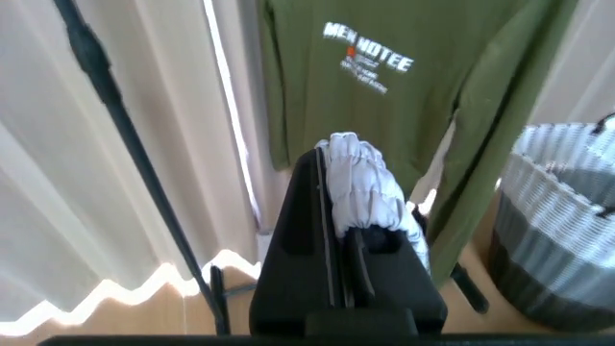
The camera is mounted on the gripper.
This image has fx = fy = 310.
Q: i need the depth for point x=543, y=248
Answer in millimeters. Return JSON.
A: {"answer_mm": 726}
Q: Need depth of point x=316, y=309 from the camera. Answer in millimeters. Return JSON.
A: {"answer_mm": 70}
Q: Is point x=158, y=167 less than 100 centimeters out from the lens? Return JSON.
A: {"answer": true}
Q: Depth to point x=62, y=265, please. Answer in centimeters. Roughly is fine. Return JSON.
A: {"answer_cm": 85}
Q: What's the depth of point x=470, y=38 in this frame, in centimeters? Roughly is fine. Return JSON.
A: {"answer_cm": 33}
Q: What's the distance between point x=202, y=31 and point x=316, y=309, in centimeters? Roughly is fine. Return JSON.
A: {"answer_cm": 57}
